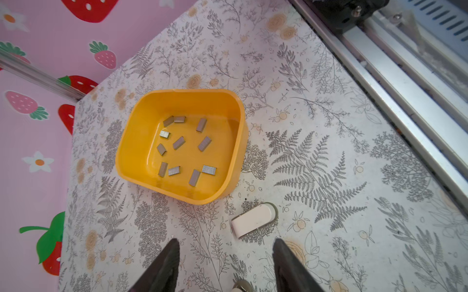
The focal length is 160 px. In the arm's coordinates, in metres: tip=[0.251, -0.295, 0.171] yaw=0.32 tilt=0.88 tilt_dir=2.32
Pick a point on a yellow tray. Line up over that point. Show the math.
Yellow tray: at (215, 104)
Going straight down, the gripper lands at: (277, 224)
Error right in the image ≈ -0.081 m
Error up in the image ≈ 0.182 m
Image right, in the arm's axes = (cos(yaw), sin(yaw)) = (cos(0.32), sin(0.32)) = (0.949, 0.315)
Image up, in the arm's axes = (-sin(yaw), cos(yaw)) = (-0.315, 0.949)
Move = error right × image right + error up × image up = -0.081 × (0.949, 0.315) + 0.182 × (-0.315, 0.949) = (-0.134, 0.147) m
Target = tip + move = (0.251, -0.295) + (-0.134, 0.147) = (0.117, -0.148) m
Length of the move = √((-0.134)² + 0.147²) = 0.199 m
Lined up to begin with (within 0.02 m)? 0.199 ≥ 0.02, so no
